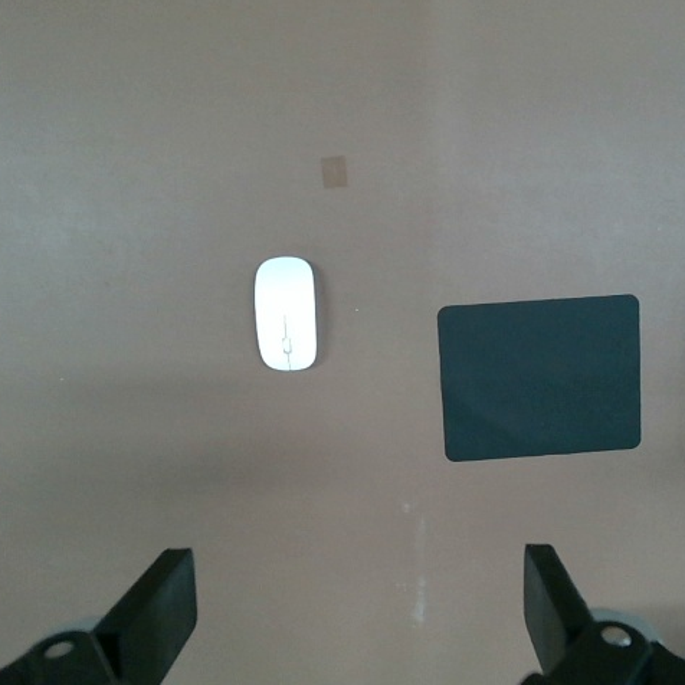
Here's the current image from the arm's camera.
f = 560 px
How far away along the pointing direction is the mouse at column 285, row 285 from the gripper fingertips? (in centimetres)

39.6cm.

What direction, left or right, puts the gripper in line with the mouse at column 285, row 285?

Left.

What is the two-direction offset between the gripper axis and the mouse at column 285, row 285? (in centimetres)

Left 10.1cm, then up 8.7cm.

